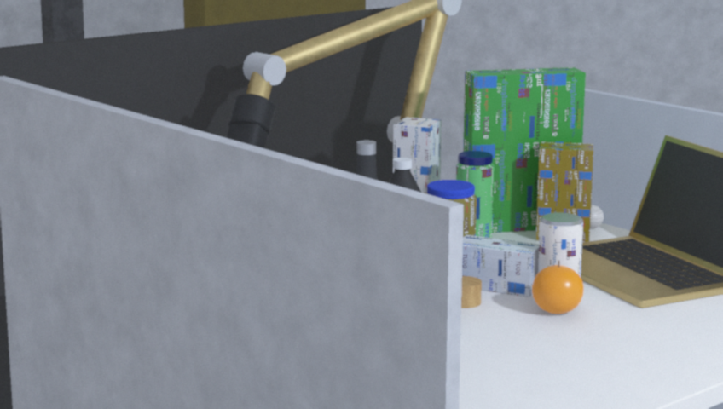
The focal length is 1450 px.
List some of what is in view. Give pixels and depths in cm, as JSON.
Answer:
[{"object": "can", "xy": [560, 241], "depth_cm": 221.0}]

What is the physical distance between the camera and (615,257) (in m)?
2.41

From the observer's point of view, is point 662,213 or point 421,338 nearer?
point 421,338

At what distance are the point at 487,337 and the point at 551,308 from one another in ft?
0.44

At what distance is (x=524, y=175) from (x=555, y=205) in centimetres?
8.9

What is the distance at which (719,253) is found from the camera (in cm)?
233.8

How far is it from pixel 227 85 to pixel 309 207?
1.05 m

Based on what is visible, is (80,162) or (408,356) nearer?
(408,356)

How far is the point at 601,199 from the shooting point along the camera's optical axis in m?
3.09

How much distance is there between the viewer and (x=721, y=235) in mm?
2343

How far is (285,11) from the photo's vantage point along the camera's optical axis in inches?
168.22

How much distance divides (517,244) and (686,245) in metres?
0.32

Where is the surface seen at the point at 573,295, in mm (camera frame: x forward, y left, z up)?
(2134, -313, -134)

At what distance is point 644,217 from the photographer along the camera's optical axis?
2514 millimetres

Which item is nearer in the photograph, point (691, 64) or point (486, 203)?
point (486, 203)

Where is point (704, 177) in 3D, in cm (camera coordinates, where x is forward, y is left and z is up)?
(241.1, -57.2, 4.5)

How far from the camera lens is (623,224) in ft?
10.03

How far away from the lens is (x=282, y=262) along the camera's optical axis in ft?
5.66
